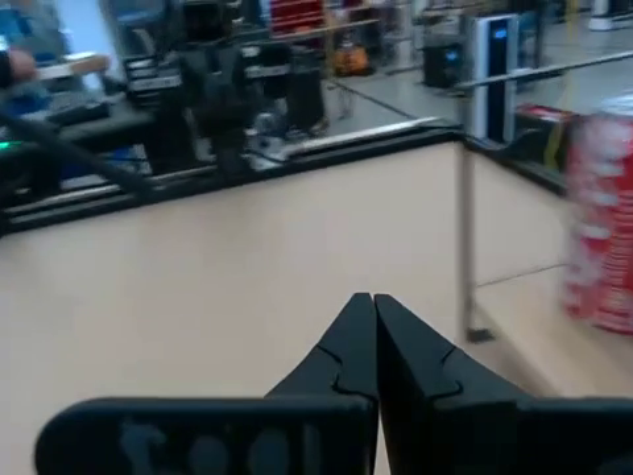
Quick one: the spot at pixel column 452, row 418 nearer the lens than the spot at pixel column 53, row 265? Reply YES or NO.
YES
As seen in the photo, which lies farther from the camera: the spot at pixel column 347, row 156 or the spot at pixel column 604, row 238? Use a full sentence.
From the camera's viewpoint, the farther of the spot at pixel column 347, row 156 and the spot at pixel column 604, row 238 is the spot at pixel column 347, row 156.
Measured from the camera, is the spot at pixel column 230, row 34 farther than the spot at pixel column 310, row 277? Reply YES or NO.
YES
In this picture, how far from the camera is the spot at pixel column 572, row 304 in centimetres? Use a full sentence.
The depth of the spot at pixel column 572, row 304 is 24.0 cm.
